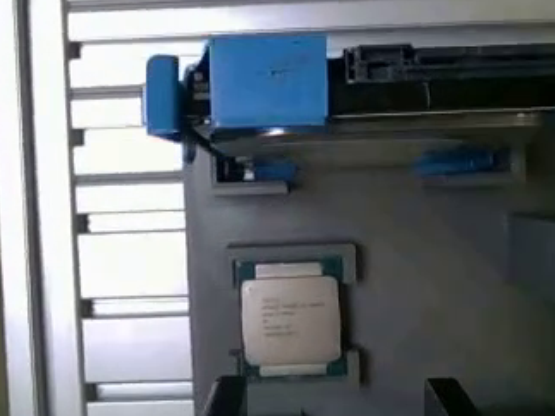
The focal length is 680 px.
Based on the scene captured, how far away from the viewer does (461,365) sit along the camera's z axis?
300 mm

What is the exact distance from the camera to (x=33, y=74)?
0.309 m

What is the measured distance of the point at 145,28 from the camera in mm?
305

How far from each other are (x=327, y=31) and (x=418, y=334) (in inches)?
5.55

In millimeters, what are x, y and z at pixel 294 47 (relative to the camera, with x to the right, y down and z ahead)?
(4, -35, 146)

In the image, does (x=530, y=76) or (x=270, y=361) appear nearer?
(x=530, y=76)

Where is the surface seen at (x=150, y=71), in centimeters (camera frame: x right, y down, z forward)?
(-2.6, -2.8, 14.0)

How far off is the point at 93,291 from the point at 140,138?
2.87 inches

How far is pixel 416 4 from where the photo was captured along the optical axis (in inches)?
11.85

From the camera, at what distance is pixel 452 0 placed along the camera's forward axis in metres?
0.300

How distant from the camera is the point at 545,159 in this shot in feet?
0.964

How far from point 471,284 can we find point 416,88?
6.63 inches

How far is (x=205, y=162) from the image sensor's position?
297 mm

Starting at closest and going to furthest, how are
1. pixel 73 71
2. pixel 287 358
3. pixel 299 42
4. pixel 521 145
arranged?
pixel 299 42 → pixel 521 145 → pixel 287 358 → pixel 73 71

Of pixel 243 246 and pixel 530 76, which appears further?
pixel 243 246

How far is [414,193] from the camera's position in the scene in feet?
0.974

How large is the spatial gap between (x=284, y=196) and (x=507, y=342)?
11.8 cm
